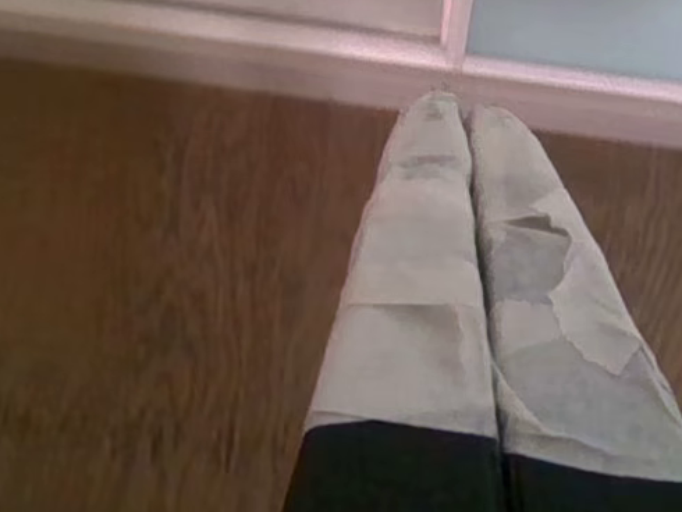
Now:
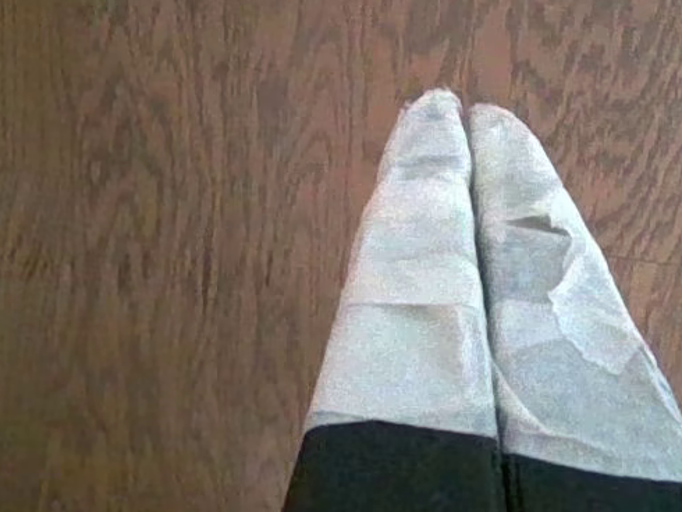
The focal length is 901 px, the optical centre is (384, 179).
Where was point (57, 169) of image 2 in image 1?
[109, 350]
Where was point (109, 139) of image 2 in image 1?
[154, 325]
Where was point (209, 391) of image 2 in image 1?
out of view
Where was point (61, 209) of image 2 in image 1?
[109, 385]
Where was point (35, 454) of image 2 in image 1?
out of view
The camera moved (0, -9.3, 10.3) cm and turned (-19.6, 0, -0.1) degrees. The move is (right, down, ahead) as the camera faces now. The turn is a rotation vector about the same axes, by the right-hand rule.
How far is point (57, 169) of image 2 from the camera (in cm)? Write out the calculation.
Match in image 1: (109, 350)
Lens distortion: small
Without the rotation = (109, 350) rotated by (19.6, 0, 0.1) degrees = (111, 38)
Shift in y = 38 - 169 = -131 px
Pixels from centre = 38 - 179 = -141 px
Depth = (focal length · move down - pixels from centre · move ahead) / shift = (901 · (-9.3) - (-141) · 10.3) / (-131) = (-8379.3 - (-1452.3)) / (-131) = -6927 / (-131) = 52.9 cm
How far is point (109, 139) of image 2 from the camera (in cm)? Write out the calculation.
Match in image 1: (154, 325)
Lens distortion: small
Without the rotation = (154, 325) rotated by (19.6, 0, 0.1) degrees = (153, 13)
Shift in y = 13 - 139 = -126 px
Pixels from centre = 13 - 179 = -166 px
Depth = (focal length · move down - pixels from centre · move ahead) / shift = (901 · (-9.3) - (-166) · 10.3) / (-126) = (-8379.3 - (-1709.8)) / (-126) = -6669.5 / (-126) = 52.9 cm
